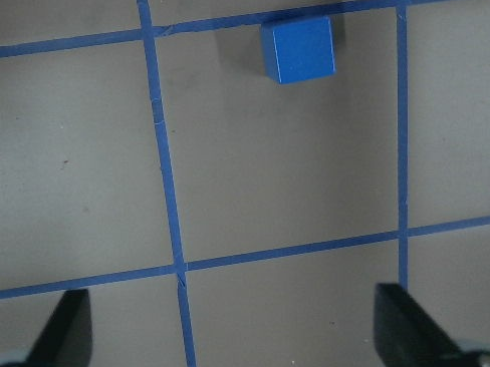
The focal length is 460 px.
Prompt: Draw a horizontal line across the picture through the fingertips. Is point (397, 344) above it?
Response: no

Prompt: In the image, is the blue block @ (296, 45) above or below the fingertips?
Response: above

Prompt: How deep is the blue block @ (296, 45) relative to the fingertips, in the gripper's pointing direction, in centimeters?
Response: 23.4

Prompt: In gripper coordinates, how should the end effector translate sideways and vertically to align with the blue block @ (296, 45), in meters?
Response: 0.071 to the right, 0.106 up

